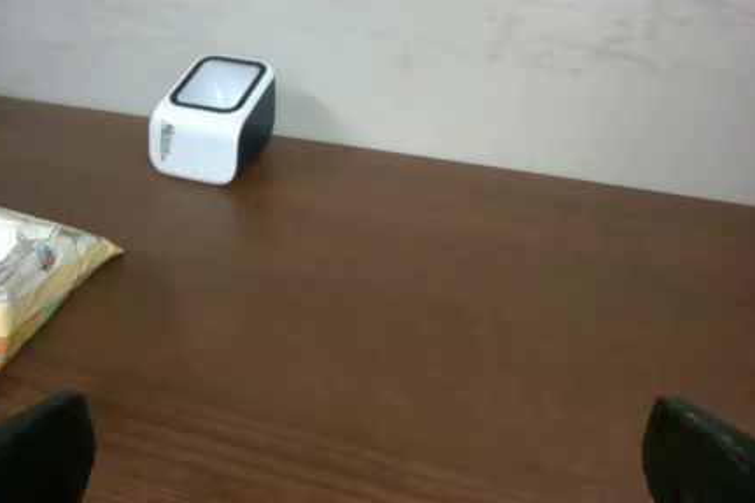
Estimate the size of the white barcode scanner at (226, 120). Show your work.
Real size ≈ 11.9 cm
Edge pixels: (157, 109), (273, 128)
Size in pixels = √((273 − 157)² + (128 − 109)²) = 118 px
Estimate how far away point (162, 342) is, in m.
0.351
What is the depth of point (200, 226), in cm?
47.2
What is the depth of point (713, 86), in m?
0.547
